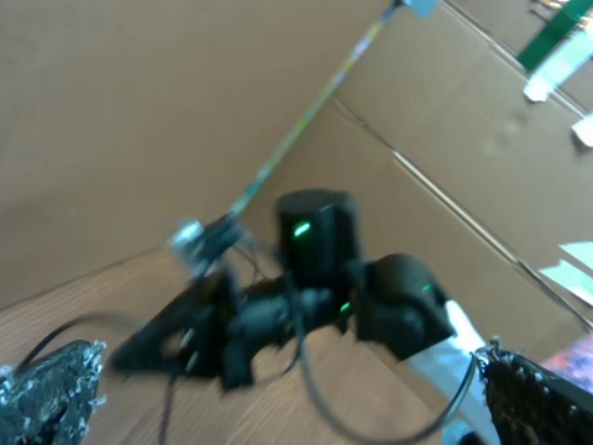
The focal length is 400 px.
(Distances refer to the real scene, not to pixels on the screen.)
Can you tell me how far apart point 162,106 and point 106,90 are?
100 millimetres

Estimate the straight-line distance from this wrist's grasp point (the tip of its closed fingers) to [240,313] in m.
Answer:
0.231

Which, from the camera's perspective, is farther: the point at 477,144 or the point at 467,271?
the point at 467,271

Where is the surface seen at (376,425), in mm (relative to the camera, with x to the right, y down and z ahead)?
(179, 455, 894)

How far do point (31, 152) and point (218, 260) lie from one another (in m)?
0.279

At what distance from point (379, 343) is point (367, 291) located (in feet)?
0.141

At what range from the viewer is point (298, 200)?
340mm

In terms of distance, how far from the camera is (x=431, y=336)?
330 millimetres

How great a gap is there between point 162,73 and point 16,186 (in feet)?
0.702

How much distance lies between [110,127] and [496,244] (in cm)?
81.6

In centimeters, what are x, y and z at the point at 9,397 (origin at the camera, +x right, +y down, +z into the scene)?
(-4.8, 3.0, 6.7)

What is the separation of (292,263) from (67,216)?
0.392 metres

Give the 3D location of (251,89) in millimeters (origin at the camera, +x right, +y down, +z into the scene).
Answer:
(-78, -231, 697)

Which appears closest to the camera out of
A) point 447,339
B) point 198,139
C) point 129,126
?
point 447,339

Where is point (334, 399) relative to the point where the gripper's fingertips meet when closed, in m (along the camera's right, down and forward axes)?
(0.084, 0.356, 0.783)

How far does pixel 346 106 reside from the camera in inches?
38.69

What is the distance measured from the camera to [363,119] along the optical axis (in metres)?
0.972

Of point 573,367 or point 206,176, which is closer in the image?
point 206,176

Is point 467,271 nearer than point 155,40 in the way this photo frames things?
No

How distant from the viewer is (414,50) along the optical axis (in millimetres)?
890

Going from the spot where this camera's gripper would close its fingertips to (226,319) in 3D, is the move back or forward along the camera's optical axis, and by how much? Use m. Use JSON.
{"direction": "forward", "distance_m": 0.217}

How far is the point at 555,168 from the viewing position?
2.723 feet

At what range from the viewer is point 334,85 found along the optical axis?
3.246ft

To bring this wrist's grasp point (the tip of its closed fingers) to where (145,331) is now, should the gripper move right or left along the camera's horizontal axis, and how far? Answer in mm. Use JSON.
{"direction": "left", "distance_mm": 118}

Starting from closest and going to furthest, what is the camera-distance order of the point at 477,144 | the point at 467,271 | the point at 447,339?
the point at 447,339
the point at 477,144
the point at 467,271

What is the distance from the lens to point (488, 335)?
38.05 inches

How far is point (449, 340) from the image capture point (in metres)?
0.331
